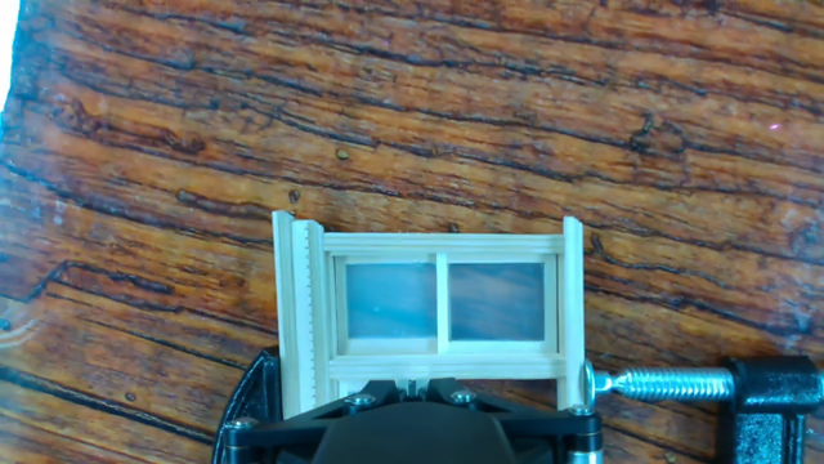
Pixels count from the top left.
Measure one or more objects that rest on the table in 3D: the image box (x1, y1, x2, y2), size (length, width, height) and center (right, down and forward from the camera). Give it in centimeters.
white miniature window frame: [273, 211, 585, 418], [14.8, 9.5, 2.4], [0.9, 4.0, 28.8] cm

